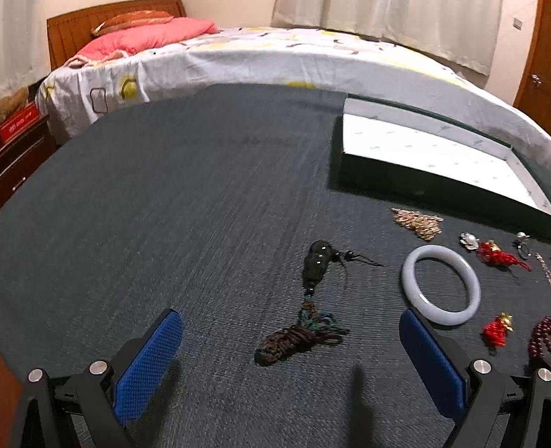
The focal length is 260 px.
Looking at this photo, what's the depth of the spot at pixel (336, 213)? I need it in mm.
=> 218
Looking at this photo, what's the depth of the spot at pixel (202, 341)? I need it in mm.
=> 139
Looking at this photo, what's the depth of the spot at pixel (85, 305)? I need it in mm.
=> 149
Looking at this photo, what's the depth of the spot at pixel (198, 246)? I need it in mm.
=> 190
